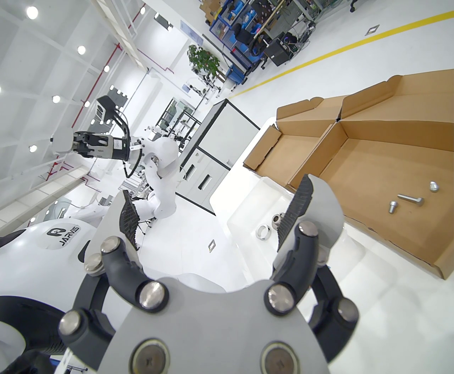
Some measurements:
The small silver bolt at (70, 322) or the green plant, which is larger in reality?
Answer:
the green plant
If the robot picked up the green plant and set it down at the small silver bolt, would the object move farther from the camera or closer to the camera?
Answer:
closer
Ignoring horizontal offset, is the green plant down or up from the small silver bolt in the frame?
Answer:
up
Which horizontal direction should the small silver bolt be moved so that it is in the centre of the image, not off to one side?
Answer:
right
